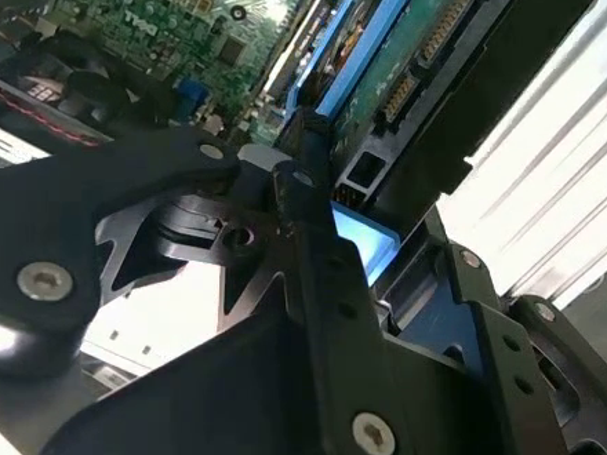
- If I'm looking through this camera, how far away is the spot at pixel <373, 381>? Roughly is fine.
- 7 centimetres
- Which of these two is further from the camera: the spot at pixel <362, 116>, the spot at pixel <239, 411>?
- the spot at pixel <362, 116>
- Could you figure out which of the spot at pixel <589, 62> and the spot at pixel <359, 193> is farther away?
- the spot at pixel <589, 62>
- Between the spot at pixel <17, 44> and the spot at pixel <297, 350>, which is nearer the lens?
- the spot at pixel <297, 350>
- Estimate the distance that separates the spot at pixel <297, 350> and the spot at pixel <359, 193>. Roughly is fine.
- 6 centimetres
